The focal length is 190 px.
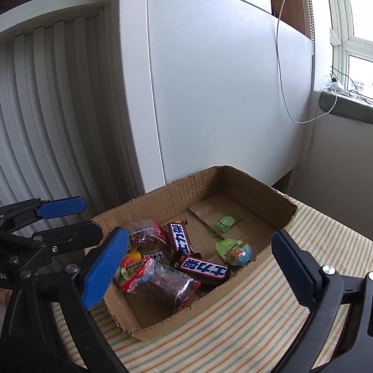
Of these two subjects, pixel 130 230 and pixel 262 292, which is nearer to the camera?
pixel 262 292

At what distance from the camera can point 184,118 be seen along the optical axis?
0.862 ft

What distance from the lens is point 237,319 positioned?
164mm

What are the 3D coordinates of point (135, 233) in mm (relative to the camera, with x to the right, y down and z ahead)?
(-69, 63, 237)

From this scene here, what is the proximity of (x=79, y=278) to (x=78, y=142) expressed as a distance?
30.3cm

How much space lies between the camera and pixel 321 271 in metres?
0.061

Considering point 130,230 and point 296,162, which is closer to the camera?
point 130,230

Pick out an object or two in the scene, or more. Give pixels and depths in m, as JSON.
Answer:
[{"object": "striped cloth", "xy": [333, 244], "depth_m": 0.217}]

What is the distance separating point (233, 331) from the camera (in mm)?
153

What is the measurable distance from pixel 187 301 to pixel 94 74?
37.1 centimetres

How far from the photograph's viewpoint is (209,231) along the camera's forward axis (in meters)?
0.275

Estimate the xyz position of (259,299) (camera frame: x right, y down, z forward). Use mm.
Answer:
(84, 137, 181)

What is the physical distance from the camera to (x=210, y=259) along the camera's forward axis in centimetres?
23.2

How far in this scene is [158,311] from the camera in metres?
0.179

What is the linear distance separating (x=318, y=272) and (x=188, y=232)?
22.8cm

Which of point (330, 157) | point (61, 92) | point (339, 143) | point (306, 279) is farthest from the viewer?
point (330, 157)

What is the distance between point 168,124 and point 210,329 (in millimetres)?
266

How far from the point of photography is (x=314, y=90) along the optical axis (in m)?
0.490
